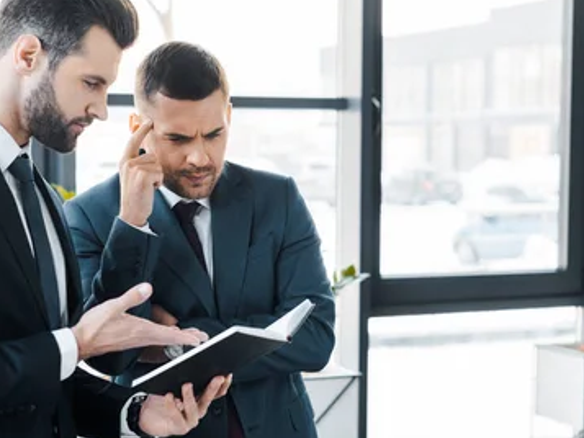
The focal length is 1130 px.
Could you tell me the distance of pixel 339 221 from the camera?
13.0 feet

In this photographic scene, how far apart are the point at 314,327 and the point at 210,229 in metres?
0.28

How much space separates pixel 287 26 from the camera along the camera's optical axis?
152 inches

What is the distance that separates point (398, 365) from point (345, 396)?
29.3 inches

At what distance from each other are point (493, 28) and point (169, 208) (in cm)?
237

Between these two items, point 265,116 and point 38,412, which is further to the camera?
point 265,116

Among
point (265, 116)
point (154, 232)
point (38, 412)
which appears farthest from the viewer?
point (265, 116)

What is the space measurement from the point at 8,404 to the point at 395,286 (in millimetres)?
2604

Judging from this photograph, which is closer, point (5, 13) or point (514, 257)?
point (5, 13)

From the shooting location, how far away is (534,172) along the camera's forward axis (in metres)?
4.27

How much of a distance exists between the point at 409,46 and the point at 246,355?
2.47 meters

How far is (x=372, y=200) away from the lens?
153 inches

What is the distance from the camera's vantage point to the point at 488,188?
4.20 m

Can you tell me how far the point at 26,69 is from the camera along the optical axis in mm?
1660

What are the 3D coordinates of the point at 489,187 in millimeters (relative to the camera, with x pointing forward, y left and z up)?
(4205, -733, 118)

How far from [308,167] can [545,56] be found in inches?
41.0

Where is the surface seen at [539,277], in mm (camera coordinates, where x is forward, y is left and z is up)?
(4268, -930, -219)

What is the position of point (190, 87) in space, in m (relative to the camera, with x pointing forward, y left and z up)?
(2.07, 0.19, 0.24)

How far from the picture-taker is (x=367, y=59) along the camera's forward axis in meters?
3.82

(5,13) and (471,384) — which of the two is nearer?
(5,13)

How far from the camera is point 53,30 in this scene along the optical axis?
1673 millimetres

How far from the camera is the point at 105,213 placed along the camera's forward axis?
2.12 metres

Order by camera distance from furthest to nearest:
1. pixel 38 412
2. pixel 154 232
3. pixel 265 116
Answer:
pixel 265 116
pixel 154 232
pixel 38 412
